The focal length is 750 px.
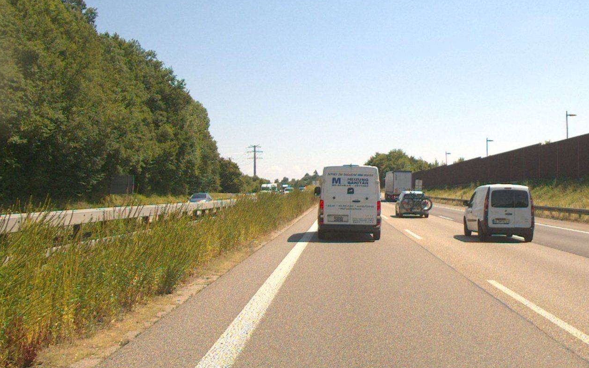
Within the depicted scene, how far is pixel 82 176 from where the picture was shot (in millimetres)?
75064

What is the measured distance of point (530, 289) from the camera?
38.6 ft

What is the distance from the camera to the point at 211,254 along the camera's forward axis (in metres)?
16.5

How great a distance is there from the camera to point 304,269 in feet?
48.4

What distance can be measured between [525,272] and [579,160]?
173 ft

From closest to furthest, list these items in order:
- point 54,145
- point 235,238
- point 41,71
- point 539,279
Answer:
point 539,279 < point 235,238 < point 41,71 < point 54,145

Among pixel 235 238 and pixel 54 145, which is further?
pixel 54 145

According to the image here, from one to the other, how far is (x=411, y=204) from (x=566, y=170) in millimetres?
29302

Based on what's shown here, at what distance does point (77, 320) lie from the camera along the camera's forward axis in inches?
320

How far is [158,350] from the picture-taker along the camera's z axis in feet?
24.3

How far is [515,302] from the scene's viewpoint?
10.4m

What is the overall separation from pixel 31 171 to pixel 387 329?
6038cm

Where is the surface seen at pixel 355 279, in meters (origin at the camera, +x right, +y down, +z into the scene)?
(1.06, 1.58, 13.06)

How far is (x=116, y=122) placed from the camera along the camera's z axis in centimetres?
7205

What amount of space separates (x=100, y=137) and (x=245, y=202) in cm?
5008

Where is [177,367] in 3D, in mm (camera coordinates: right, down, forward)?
(-1008, 1516, 6637)

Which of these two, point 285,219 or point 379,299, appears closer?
point 379,299

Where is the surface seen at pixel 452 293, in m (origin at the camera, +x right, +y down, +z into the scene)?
(2.38, 1.59, 11.24)

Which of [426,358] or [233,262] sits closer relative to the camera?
[426,358]

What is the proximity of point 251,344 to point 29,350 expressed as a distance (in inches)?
82.7

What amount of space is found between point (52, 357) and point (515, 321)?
202 inches

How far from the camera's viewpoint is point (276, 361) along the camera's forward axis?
6.82 meters

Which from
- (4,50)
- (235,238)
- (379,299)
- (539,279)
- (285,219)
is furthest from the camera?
(4,50)
